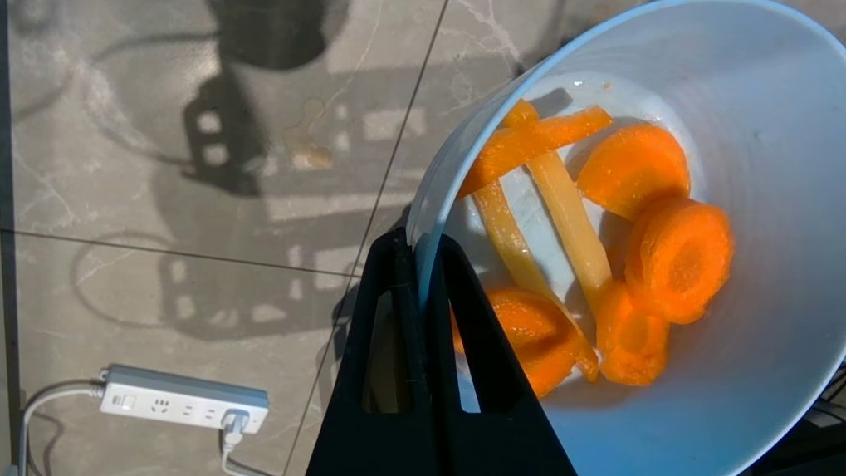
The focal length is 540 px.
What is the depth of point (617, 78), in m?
0.135
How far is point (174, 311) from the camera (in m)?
0.649
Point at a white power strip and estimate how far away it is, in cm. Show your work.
Pixel: (152, 395)
Opposite edges: (106, 387), (267, 411)
Span in pixels = sqrt((267 - 106)^2 + (411 - 387)^2) = 163 px
True span ≈ 20.6 cm
Depth = focal length * true span / span in pixels = 540 * 20.6 / 163 = 68.2 cm
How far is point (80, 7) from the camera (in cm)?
45.0
